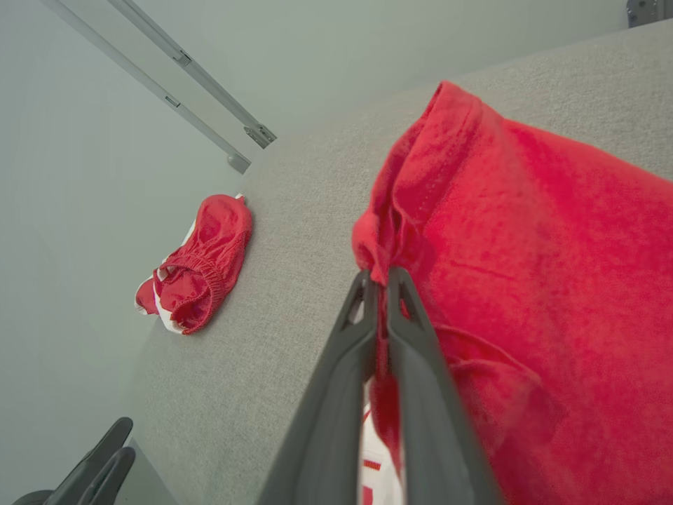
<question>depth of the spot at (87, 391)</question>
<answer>About 0.861m</answer>
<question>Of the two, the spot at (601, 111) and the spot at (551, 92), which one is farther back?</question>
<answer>The spot at (551, 92)</answer>
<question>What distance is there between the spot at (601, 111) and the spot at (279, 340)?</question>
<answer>About 0.321m</answer>
